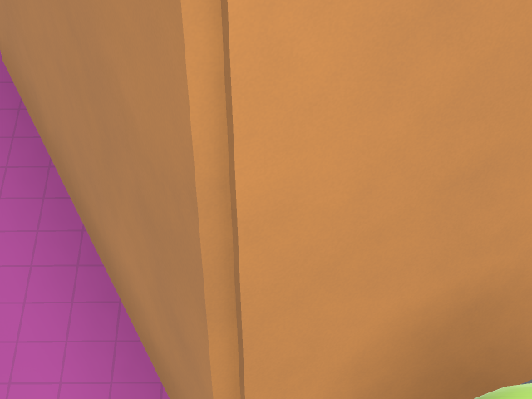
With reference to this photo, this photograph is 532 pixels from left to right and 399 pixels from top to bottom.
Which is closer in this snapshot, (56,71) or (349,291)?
(349,291)

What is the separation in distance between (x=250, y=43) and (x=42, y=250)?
0.242m

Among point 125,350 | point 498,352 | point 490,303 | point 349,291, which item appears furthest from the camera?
point 125,350

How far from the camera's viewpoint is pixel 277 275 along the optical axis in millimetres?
297

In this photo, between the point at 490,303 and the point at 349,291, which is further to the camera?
the point at 490,303

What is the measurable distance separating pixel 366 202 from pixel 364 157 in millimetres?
17

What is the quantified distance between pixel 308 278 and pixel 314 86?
2.68 inches

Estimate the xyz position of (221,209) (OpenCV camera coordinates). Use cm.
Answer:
(-1.1, 0.2, 27.5)

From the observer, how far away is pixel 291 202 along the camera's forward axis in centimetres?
27.9

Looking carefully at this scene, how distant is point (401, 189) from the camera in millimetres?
296

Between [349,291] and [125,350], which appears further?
[125,350]

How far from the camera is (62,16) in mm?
352

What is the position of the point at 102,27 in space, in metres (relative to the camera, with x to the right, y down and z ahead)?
(-0.044, -0.046, 0.303)

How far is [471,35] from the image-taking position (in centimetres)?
26.7

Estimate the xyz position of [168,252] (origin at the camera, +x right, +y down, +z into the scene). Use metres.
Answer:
(-0.028, 0.015, 0.321)

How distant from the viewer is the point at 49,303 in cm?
43.9

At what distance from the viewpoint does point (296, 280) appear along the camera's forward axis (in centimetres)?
30.3

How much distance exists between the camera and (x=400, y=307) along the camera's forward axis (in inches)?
13.22

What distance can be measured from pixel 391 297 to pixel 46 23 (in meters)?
0.153

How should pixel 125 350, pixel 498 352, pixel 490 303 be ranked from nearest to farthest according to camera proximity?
1. pixel 490 303
2. pixel 498 352
3. pixel 125 350

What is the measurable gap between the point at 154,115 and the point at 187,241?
35 millimetres

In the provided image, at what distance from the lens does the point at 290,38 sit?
0.242 meters

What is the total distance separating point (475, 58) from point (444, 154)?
0.031 m
